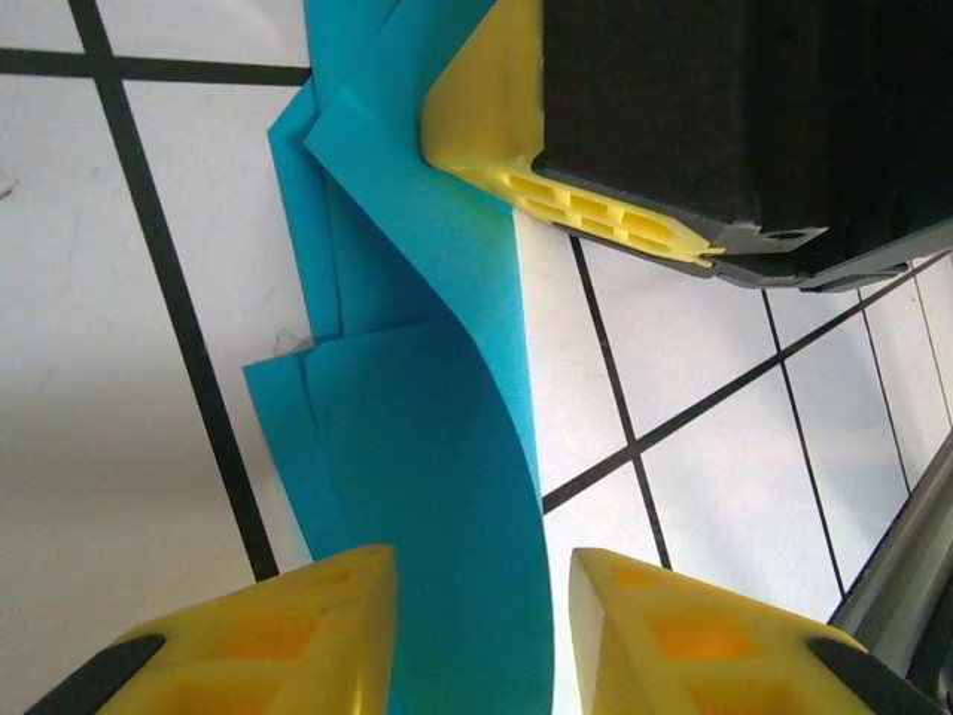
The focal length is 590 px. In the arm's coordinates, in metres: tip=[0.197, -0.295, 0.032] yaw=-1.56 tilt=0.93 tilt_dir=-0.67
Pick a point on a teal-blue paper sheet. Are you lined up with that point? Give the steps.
Teal-blue paper sheet: pixel (398, 423)
Where the gripper would land if lowered vertically: (405, 561)
Gap right in the image ≈ -0.003 m
Gap up in the image ≈ 0.026 m
Image right, in the arm's axes = (cos(yaw), sin(yaw)) = (cos(-1.56), sin(-1.56)) = (0.011, -1.000)
Image up, in the arm's axes = (-sin(yaw), cos(yaw)) = (1.000, 0.011)
Move = gap right × image right + gap up × image up = -0.003 × (0.011, -1.000) + 0.026 × (1.000, 0.011) = (0.026, 0.003) m
New position = tip + move = (0.197, -0.295) + (0.026, 0.003) = (0.223, -0.292) m
Distance to move = √(0.026² + 0.003²) = 0.026 m
Lined up (within 0.02 m)? 0.026 ≥ 0.02, so no
